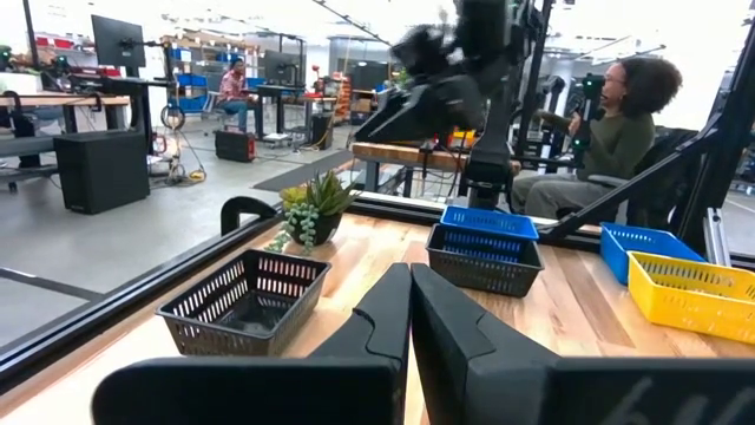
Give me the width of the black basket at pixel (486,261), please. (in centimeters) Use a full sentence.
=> Side to side, the width of the black basket at pixel (486,261) is about 14.4 centimeters.
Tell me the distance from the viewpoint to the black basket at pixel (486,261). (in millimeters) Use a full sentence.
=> The camera is separated from the black basket at pixel (486,261) by 493 millimeters.
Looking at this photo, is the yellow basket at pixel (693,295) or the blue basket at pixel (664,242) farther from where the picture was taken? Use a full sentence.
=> Ranking the yellow basket at pixel (693,295) and the blue basket at pixel (664,242) by depth, the farther comes out as the blue basket.
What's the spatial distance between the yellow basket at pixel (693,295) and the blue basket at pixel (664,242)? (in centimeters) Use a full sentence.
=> As the crow flies, the yellow basket at pixel (693,295) to the blue basket at pixel (664,242) is 21.9 centimeters.
